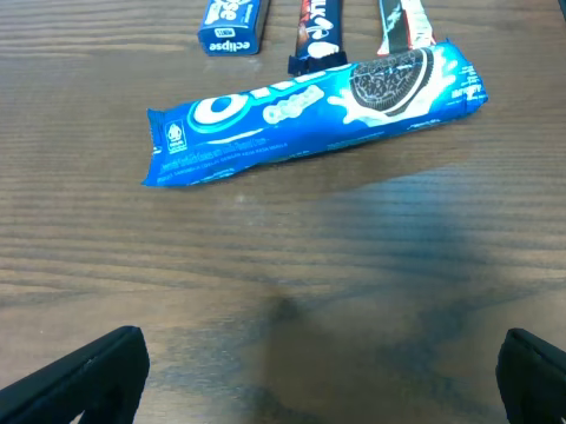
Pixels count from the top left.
Input: What lateral and vertical jog brings the TCP onto the line toward the blue Oreo packet at (354, 104) in centimeters?
Output: right by 1.9 / up by 3.6
Input: The blue Oreo packet at (354, 104): how far in front of the fingers, along the direction the hand points in centimeters? Digits only.
Output: 12.7
